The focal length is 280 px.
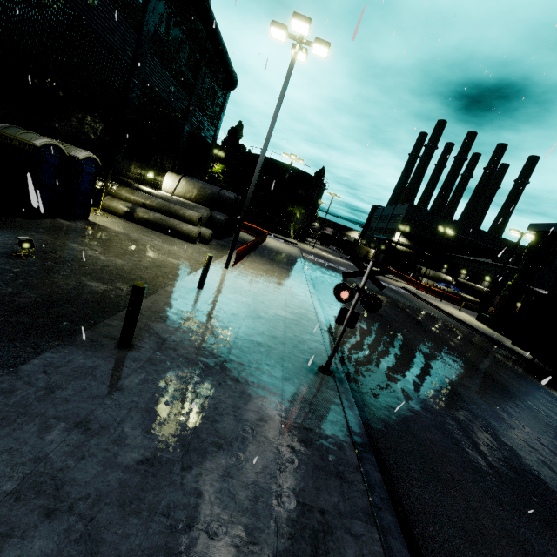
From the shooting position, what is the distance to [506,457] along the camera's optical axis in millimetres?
6402

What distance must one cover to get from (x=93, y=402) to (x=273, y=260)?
17.1m

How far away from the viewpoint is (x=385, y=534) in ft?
10.8

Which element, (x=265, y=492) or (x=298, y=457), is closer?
(x=265, y=492)

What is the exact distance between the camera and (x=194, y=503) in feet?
9.53

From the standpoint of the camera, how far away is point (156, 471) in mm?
3082

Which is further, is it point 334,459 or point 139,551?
point 334,459

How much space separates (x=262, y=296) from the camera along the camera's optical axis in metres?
10.8

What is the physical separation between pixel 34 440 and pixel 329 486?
137 inches

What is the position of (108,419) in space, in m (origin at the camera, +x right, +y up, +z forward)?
(-2.13, -1.76, 3.49)

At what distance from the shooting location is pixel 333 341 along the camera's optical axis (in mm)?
9414

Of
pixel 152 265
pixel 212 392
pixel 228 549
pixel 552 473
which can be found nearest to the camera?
pixel 228 549

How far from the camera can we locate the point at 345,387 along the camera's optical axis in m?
6.26

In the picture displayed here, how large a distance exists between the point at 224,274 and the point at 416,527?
978 centimetres

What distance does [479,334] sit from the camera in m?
22.5

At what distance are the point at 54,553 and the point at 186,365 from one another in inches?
116

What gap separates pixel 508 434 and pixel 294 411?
6.78 m

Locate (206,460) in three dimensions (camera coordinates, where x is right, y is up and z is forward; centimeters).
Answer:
(-88, -224, 341)

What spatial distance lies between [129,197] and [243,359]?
14.8 meters

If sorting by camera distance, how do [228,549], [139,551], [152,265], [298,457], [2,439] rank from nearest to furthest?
[139,551] < [228,549] < [2,439] < [298,457] < [152,265]

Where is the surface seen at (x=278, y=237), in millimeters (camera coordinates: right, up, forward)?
(-72, 6865, 46250)

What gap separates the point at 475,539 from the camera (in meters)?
4.02

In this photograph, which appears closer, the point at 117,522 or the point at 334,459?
the point at 117,522
